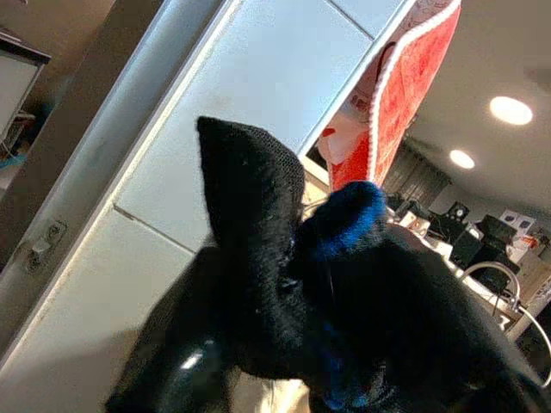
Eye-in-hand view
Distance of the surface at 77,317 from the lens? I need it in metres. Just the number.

0.375

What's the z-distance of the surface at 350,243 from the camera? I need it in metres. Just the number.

0.073

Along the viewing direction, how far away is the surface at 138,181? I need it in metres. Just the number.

0.353

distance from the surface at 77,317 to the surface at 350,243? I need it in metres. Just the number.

0.396

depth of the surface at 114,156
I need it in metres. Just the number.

0.346

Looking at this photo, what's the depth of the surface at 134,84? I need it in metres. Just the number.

0.337

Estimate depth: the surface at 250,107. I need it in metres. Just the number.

0.360

